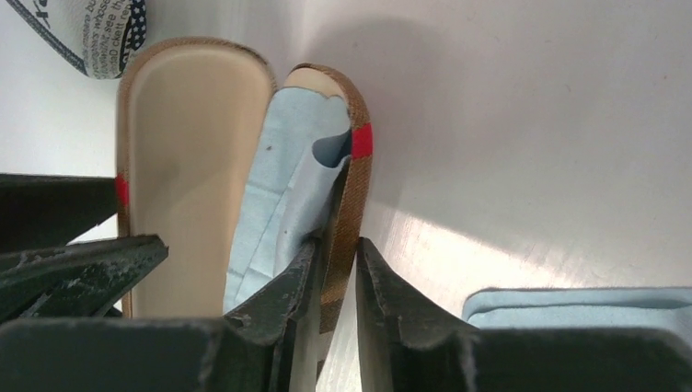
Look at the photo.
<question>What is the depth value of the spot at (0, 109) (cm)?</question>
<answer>roughly 28.9 cm</answer>
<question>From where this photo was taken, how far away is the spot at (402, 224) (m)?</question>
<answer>roughly 0.165 m</answer>
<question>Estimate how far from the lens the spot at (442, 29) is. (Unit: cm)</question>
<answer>roughly 13.6 cm</answer>
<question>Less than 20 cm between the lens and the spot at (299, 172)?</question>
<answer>yep</answer>
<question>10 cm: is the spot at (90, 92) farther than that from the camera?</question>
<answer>yep</answer>
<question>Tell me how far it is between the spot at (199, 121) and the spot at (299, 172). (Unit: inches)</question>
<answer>roughly 1.7 in</answer>
